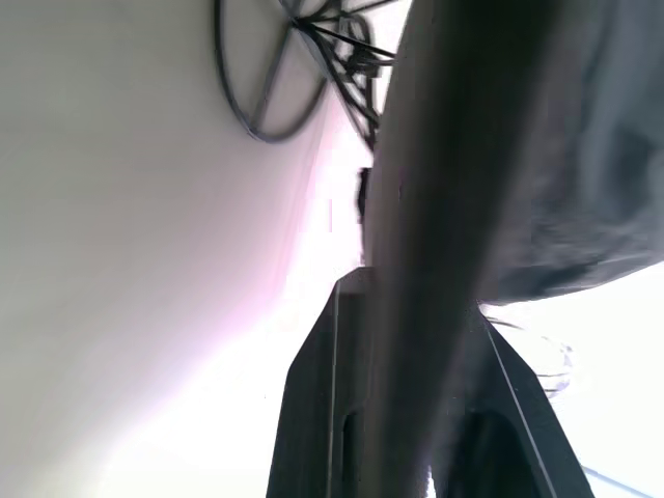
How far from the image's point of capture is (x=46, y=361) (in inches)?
5.05

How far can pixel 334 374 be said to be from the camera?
2.58 inches

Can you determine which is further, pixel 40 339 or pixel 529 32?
pixel 40 339

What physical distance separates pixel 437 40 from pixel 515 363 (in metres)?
0.051

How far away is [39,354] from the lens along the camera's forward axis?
0.412ft

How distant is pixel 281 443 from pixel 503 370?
1.40 inches

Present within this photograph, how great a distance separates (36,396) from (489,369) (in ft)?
0.456

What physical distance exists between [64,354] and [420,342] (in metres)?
0.126

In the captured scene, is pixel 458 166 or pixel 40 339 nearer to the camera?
pixel 458 166

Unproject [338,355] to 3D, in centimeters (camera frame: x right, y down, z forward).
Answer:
(0.2, 1.8, 6.8)

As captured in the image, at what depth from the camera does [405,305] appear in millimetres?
63

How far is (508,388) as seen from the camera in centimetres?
6.2

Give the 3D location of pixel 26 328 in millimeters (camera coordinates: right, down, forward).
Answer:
(-88, 23, 119)

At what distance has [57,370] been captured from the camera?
0.133 metres

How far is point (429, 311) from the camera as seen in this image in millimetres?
60

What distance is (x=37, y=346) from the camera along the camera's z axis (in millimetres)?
124

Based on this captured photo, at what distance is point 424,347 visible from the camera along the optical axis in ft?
0.199

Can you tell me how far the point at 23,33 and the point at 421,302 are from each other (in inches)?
4.42

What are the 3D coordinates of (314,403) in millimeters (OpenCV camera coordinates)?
(-2, 23, 62)

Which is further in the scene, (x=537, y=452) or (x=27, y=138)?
(x=27, y=138)

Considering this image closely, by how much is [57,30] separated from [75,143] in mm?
29
